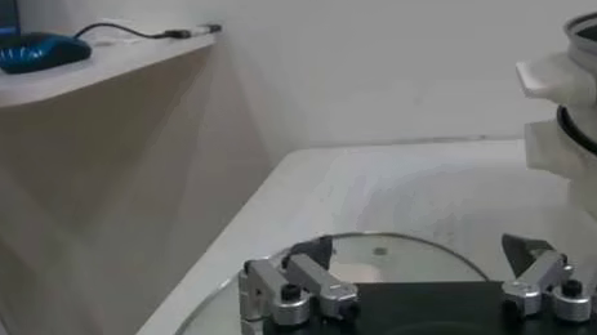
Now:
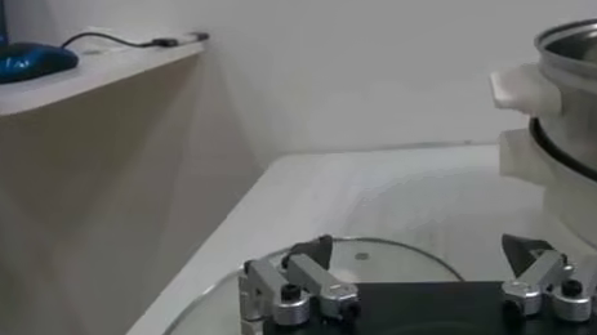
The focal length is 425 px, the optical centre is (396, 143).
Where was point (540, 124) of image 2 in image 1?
[569, 115]
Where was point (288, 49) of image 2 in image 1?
[301, 41]
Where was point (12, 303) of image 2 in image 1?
[26, 295]
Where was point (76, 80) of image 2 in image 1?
[88, 71]
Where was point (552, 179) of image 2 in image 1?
[582, 172]
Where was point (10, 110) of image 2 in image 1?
[24, 100]
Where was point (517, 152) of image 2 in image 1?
[545, 144]
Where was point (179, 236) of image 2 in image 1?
[191, 230]
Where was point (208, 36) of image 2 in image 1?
[220, 28]
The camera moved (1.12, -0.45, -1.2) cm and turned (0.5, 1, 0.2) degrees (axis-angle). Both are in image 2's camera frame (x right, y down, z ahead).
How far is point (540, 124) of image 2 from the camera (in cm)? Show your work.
Match in image 1: (569, 115)
Lens distortion: small
Without the rotation = (569, 115) rotated by (-0.5, -1, -0.2) degrees = (560, 118)
Shift in x = 560 - 540 = 20 px
Pixels from centre = 560 - 396 = 164 px
Depth = (focal length * move right - pixels from centre * move ahead) / shift = (425 * 1.12 - 164 * (-1.2)) / 20 = (476 - (-196.8)) / 20 = 672.8 / 20 = 33.6 cm
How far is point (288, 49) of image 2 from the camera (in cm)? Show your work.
Match in image 1: (301, 41)
Lens distortion: small
Without the rotation = (301, 41) rotated by (-0.5, -1, -0.2) degrees = (293, 45)
Shift in x = 293 - 288 = 5 px, too small to triangulate
Estimated depth: about 68.3 cm
